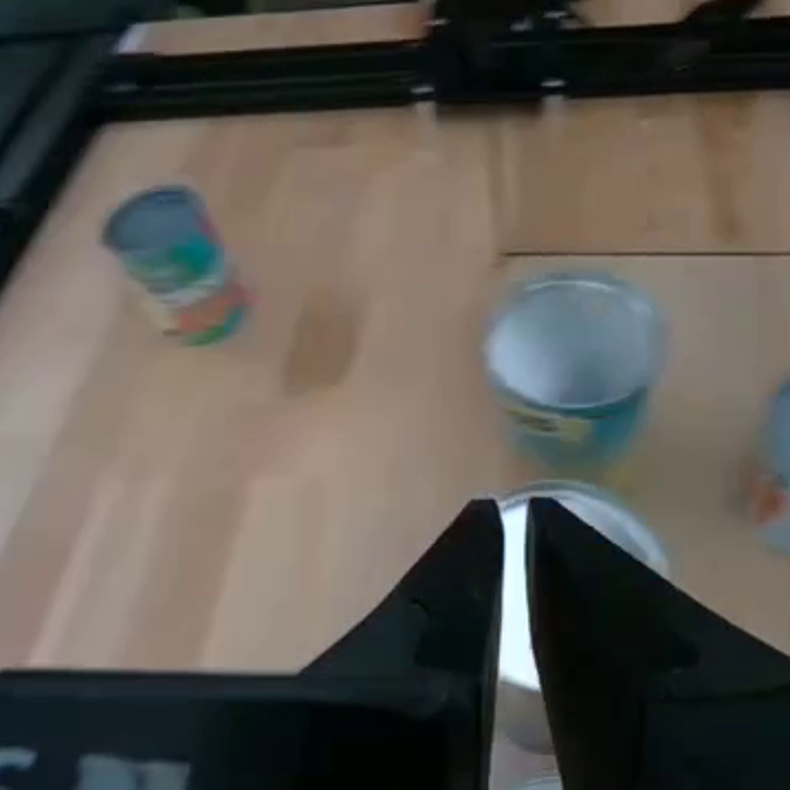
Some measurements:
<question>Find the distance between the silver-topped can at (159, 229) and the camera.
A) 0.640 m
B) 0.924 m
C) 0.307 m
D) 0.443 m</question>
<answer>D)</answer>
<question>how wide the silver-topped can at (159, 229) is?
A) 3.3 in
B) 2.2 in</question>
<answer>B)</answer>
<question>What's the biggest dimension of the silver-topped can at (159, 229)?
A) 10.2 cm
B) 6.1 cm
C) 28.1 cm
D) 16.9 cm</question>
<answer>A)</answer>
